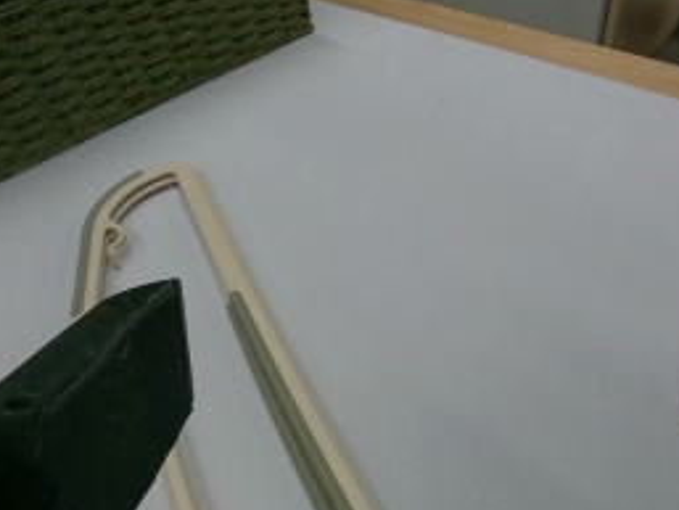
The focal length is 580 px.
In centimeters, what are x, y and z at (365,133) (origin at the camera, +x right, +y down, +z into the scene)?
(1.9, -8.5, 40.5)

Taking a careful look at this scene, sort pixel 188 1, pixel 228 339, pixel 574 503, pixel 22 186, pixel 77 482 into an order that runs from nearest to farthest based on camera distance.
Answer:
pixel 77 482
pixel 574 503
pixel 228 339
pixel 22 186
pixel 188 1

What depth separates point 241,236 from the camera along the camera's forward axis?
0.338 m

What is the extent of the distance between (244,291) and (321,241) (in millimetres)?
54

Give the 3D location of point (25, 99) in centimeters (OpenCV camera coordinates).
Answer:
(-20.6, -10.3, 39.8)

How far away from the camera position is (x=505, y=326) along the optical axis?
0.266 metres

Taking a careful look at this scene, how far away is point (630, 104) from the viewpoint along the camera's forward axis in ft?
1.287

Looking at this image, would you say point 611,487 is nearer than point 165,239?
Yes

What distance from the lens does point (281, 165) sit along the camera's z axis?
15.25 inches

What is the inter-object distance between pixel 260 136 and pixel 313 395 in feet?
0.733

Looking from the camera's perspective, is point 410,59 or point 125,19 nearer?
point 125,19

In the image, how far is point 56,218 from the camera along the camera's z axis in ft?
1.224

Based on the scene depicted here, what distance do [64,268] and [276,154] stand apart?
0.148 metres

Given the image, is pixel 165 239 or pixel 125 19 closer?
pixel 165 239

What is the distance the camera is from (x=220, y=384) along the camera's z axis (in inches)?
10.39

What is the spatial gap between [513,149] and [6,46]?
0.327 metres

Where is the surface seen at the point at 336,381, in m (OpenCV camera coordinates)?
(-0.001, 0.057, 0.256)

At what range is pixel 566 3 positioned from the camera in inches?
55.73

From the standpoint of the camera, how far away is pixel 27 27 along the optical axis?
0.382 m

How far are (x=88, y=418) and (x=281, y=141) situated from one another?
13.91 inches

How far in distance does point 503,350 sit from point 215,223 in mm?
181

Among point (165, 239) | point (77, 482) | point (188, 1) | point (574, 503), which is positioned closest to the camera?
point (77, 482)

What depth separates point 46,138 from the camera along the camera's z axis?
16.42 inches
